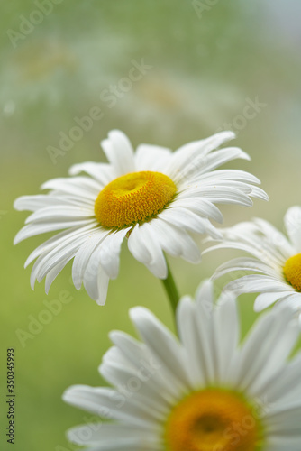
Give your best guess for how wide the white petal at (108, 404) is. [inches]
0.2 in
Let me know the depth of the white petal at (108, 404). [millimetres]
148 mm
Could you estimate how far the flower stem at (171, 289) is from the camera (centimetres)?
18.1 cm
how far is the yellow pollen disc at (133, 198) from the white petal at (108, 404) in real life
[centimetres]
5.4 cm
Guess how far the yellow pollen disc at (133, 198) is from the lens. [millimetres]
186 mm
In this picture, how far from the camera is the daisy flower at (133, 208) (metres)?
0.186 m
